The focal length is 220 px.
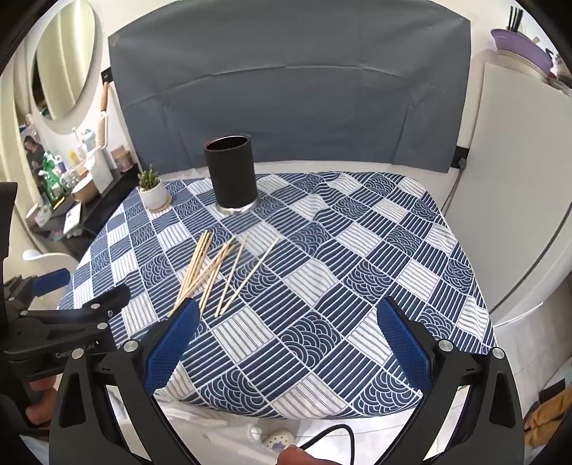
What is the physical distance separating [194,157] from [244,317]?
0.59m

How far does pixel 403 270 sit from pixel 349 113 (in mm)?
457

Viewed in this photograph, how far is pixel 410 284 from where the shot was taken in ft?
1.18

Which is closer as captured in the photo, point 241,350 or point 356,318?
point 241,350

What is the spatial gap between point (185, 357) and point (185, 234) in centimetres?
28.5

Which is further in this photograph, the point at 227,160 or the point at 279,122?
the point at 279,122

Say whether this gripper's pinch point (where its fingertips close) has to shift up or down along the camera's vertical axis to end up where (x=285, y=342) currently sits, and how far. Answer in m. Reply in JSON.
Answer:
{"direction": "down", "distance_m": 0.115}

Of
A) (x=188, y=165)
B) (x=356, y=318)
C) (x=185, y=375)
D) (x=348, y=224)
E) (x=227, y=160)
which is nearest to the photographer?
(x=185, y=375)

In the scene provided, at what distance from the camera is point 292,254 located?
42.5cm

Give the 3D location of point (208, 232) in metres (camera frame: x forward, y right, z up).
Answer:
(0.480, -0.173, 0.017)

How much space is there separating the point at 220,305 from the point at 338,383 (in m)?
0.22

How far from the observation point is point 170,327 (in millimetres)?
81

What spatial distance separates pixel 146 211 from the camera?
0.56m

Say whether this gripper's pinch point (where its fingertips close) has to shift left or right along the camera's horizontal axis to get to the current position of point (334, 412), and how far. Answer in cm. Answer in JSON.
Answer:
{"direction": "right", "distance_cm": 6.4}

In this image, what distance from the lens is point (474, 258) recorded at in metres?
0.57

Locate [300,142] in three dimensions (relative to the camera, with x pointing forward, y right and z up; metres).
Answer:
(0.632, 0.045, 0.298)

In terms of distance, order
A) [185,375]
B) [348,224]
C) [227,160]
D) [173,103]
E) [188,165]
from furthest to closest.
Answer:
[188,165], [173,103], [348,224], [227,160], [185,375]

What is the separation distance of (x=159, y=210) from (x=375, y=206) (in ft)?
1.91

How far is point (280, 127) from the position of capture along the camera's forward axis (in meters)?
0.60

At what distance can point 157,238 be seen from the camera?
47.4cm

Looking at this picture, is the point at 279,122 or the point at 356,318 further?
the point at 279,122

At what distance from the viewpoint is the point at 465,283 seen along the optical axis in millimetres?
342

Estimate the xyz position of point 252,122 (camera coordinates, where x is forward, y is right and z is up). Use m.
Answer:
(0.589, -0.098, 0.349)

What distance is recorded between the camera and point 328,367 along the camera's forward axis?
27.2cm

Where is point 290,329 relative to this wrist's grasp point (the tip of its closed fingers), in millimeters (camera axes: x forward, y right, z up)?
(190, 7, -100)

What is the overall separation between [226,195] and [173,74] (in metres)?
0.44

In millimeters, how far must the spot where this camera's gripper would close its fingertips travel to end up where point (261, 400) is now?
216
